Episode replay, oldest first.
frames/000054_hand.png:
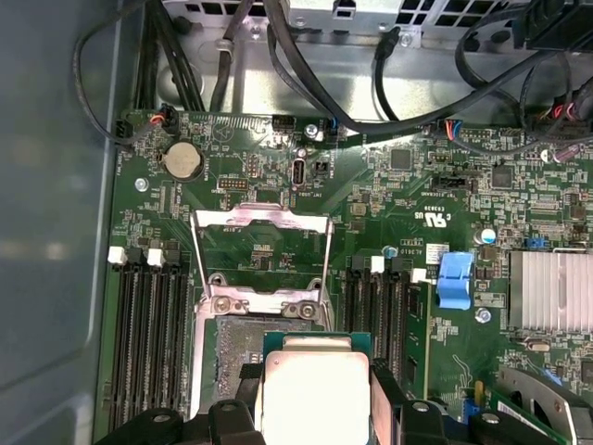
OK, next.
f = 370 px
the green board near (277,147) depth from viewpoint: 0.208 m.
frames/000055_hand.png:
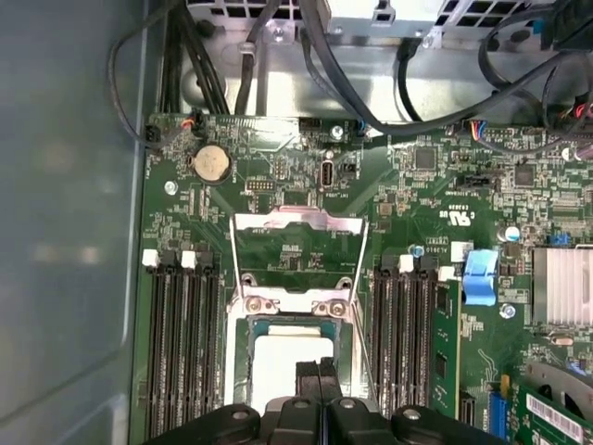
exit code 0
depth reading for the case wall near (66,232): 0.148 m.
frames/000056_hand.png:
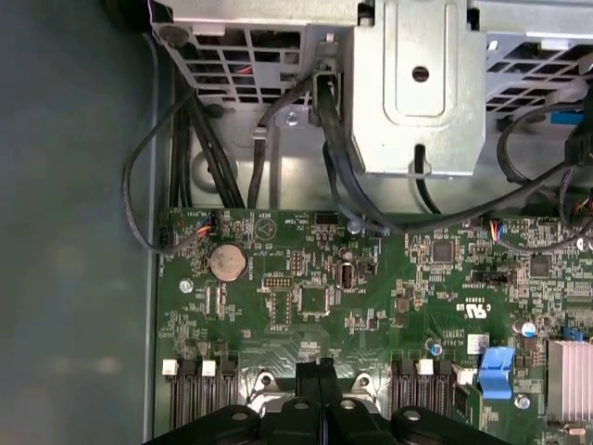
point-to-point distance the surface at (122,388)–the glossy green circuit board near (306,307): 0.100 m.
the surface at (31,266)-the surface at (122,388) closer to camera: The surface at (31,266).
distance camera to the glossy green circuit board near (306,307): 0.209 m.
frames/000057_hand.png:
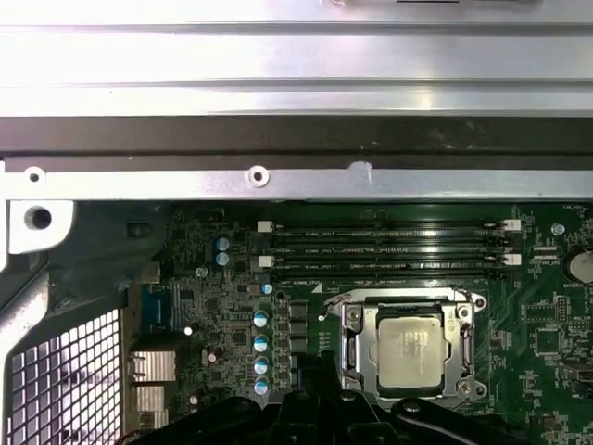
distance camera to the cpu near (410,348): 0.223 m.
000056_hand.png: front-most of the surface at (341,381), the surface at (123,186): The surface at (123,186).
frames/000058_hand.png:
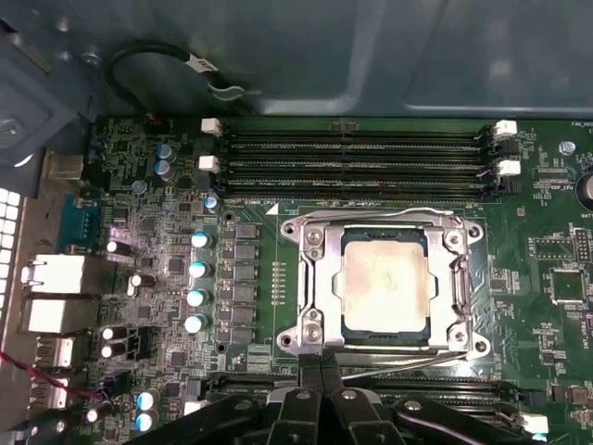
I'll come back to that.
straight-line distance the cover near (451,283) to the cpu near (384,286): 0.033 m.
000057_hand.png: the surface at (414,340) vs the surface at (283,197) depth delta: 0.141 m.
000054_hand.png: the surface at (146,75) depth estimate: 0.228 m.
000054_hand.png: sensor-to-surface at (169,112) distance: 0.196 m.
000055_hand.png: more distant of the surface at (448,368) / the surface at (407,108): The surface at (407,108).
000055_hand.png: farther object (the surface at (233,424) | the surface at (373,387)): The surface at (373,387).
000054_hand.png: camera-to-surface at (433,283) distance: 0.204 m.
